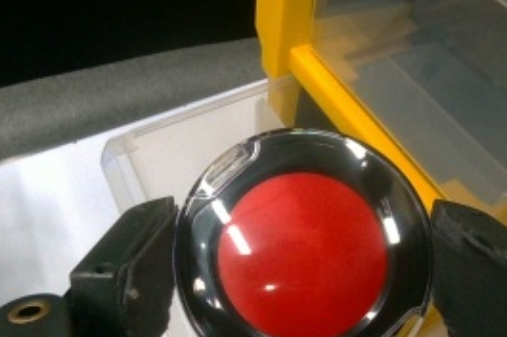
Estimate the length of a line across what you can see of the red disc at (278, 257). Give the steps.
Physical span ≈ 3.4 cm
Edges: (219, 257), (385, 257)
Apparent span = 385 − 219 = 166 px
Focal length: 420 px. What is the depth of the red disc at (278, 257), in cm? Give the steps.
Distance from the camera = focal length × physical span ÷ apparent span = 420 × 3.4 ÷ 166 = 8.6 cm
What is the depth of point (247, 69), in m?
1.278
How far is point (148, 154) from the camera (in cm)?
18.7
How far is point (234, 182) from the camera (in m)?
0.086
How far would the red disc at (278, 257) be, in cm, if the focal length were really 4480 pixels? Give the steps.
Distance from the camera = focal length × physical span ÷ apparent span = 4480 × 3.4 ÷ 166 = 91.8 cm
